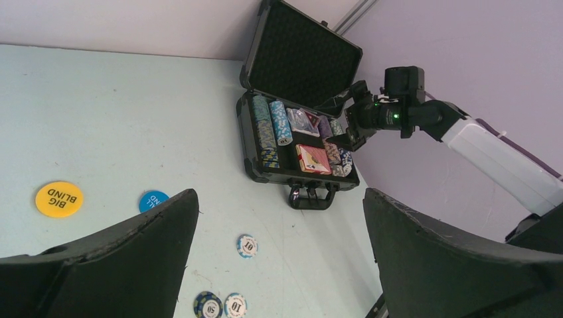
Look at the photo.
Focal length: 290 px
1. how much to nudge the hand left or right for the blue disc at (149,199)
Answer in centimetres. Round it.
Left by 21 centimetres
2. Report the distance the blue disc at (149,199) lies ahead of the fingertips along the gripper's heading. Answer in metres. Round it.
~0.16 metres
